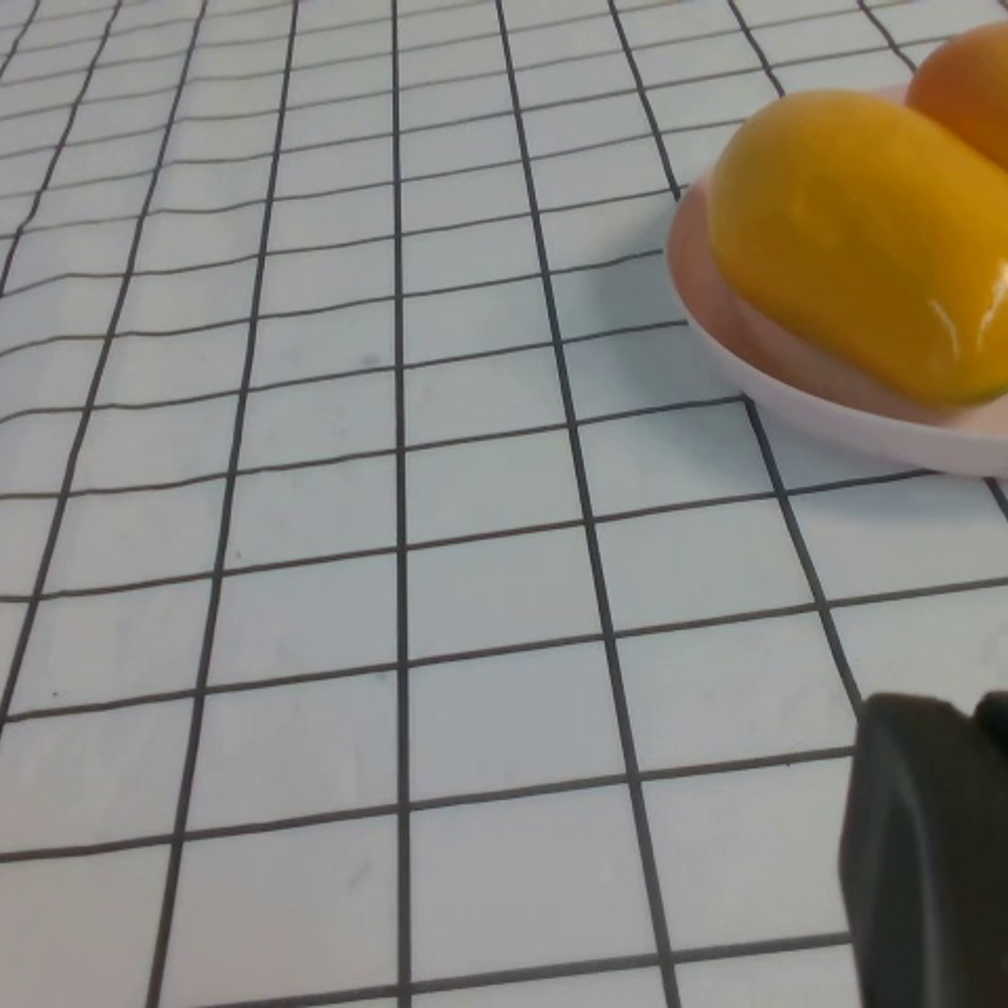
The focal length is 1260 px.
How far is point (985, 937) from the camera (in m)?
0.046
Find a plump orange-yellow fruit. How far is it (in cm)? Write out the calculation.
Position in the image: (862, 225)
Edge pixels: (828, 351), (957, 142)
Size in the image = sqrt((957 - 828)**2 + (351 - 142)**2) = 246 px
Real size ~ 5.9 cm
Depth = focal length * real size / size in the image = 1260 * 5.9 / 246 = 30.2 cm
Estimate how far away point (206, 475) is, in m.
0.352
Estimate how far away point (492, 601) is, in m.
0.301
